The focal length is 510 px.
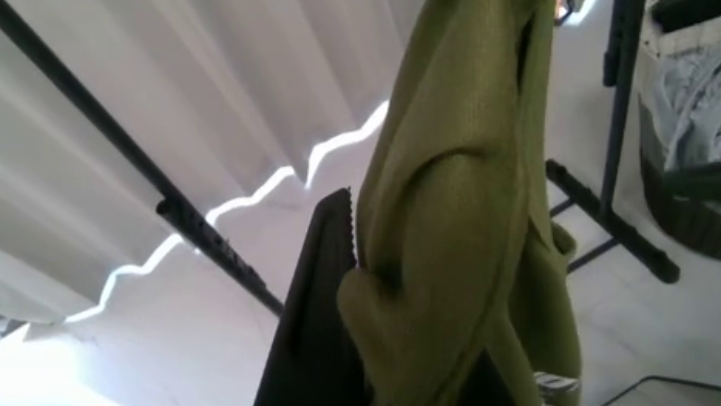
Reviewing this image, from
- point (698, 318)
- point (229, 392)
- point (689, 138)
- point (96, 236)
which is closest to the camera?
point (689, 138)

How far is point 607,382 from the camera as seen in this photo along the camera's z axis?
1.05m

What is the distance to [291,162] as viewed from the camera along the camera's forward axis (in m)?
1.52

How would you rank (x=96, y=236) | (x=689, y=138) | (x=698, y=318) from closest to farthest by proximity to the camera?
(x=689, y=138) → (x=698, y=318) → (x=96, y=236)

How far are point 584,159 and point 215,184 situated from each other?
103.3cm

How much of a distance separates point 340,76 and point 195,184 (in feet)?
1.75

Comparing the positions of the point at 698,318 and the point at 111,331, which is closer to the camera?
the point at 698,318

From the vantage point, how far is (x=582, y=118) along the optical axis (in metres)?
1.43

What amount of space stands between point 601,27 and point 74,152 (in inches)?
60.73

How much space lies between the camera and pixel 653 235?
1.19 metres

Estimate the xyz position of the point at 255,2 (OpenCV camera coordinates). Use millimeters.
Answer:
(-250, -477, 1185)

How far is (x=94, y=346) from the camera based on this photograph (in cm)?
144.0

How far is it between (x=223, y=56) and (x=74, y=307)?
0.94 metres

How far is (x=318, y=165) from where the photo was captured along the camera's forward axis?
62.94 inches

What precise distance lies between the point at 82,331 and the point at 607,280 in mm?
1476

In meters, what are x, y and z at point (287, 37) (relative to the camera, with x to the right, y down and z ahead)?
(-0.187, -0.424, 1.287)

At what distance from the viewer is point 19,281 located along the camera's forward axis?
4.404 ft

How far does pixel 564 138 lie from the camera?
1411mm

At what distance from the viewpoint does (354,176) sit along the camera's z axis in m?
1.52

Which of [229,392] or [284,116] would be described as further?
[284,116]

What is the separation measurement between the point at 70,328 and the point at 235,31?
1.07m

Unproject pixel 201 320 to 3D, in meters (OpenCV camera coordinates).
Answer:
(-0.455, 0.336, 1.394)

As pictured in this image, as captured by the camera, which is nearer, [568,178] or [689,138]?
[689,138]
